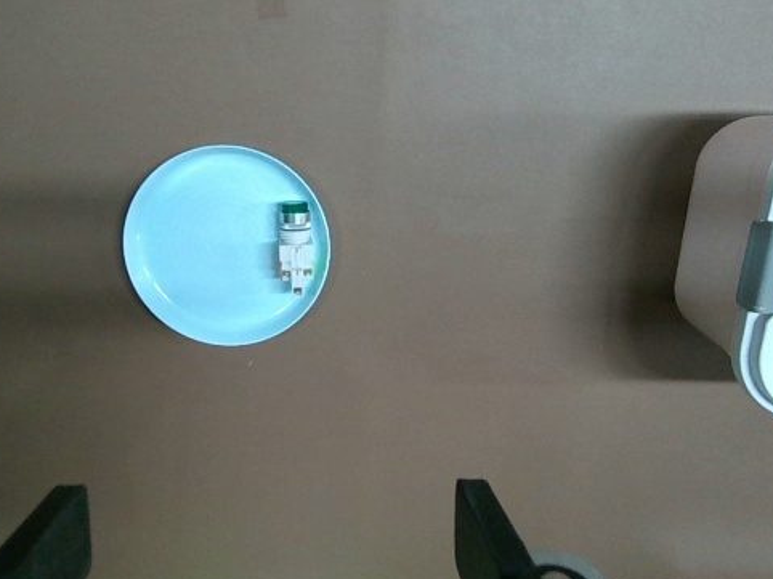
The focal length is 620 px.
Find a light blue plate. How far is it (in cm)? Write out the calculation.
Position in the image: (201, 222)
Edges: (124, 246), (329, 246)
Apparent size = 329 - 124 = 205 px
Physical size ≈ 18.5 cm
Distance = focal length * physical size / apparent size = 620 * 18.5 / 205 = 56.0 cm
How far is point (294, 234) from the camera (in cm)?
54.1
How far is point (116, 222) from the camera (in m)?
0.567
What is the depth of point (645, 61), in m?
0.536
